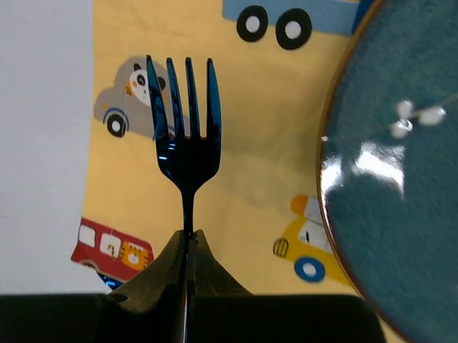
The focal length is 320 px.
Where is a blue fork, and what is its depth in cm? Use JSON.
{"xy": [188, 160], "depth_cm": 12.8}
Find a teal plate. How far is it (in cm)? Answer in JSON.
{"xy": [389, 188], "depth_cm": 14.5}
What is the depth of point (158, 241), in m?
0.253
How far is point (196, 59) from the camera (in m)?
0.189
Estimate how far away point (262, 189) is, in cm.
19.4
